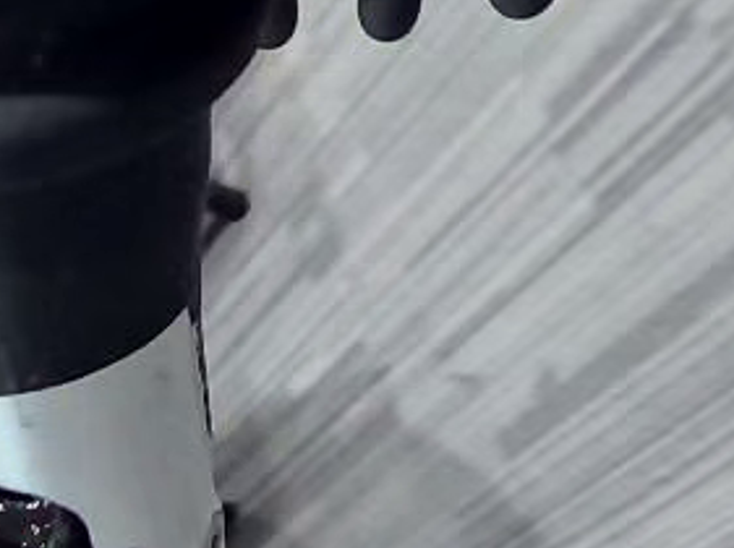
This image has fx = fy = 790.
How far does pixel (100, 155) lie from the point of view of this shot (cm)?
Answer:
about 6.2 centimeters
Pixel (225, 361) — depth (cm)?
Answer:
about 134.3 centimeters
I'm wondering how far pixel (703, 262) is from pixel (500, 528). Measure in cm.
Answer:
about 34.4 centimeters
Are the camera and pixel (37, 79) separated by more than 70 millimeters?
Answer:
no
